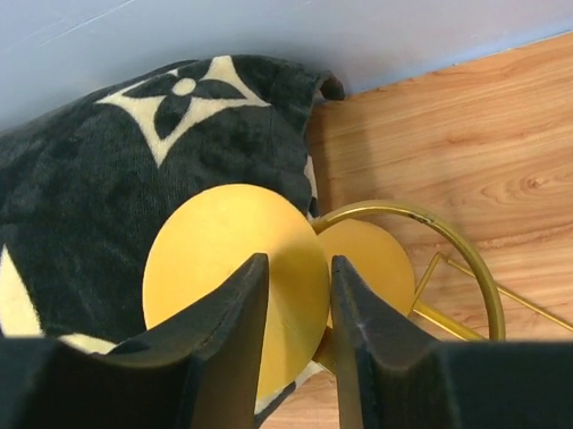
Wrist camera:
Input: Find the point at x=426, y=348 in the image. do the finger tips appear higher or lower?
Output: Higher.
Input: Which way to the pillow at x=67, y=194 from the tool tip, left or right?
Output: Left.
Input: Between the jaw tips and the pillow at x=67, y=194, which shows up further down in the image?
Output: The jaw tips.
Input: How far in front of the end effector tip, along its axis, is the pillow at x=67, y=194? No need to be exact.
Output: Around 15 cm.
